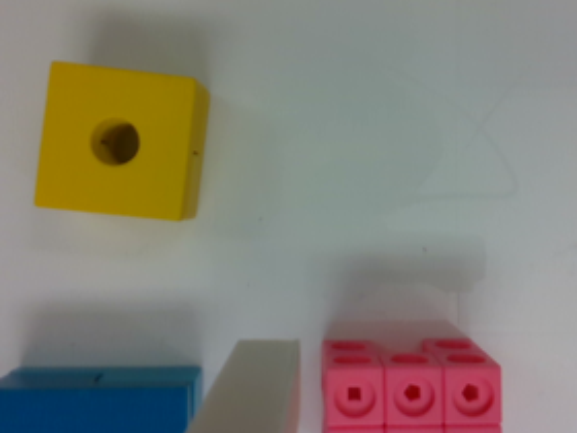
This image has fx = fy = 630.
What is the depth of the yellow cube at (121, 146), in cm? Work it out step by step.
True size: about 4.7 cm
Opposite edges: (114, 213), (131, 71)
Size in the image = sqrt((131 - 114)^2 + (213 - 71)^2) = 143 px
Distance from the camera = focal length * true size / size in the image = 630 * 4.7 / 143 = 20.7 cm
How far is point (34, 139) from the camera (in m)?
0.237
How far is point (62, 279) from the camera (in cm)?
23.6
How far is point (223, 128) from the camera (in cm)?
23.9
